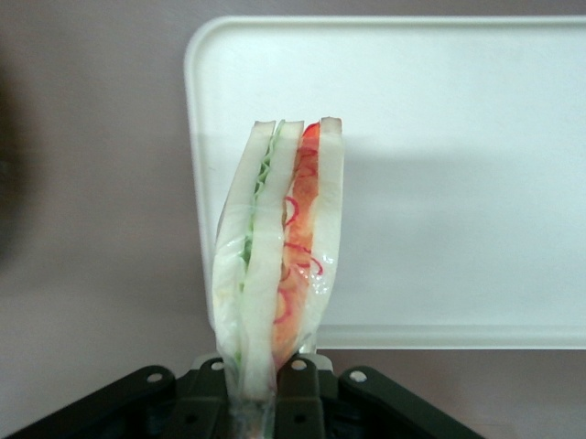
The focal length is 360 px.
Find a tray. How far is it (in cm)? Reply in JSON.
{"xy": [461, 110], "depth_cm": 26.2}
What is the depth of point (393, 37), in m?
0.245
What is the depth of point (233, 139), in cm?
27.0
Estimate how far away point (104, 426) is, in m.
0.090
